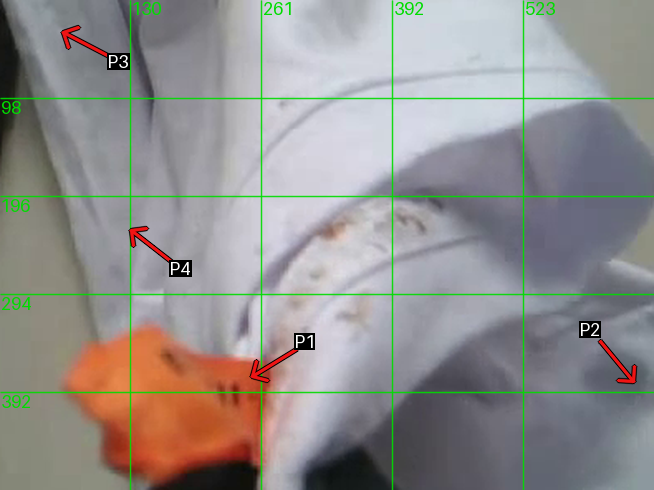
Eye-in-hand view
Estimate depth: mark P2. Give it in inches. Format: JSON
{"value_in": 10.8}
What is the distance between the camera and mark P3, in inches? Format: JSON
{"value_in": 14.0}
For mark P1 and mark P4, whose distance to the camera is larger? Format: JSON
{"value": "mark P4"}
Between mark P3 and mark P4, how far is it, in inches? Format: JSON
{"value_in": 3.7}
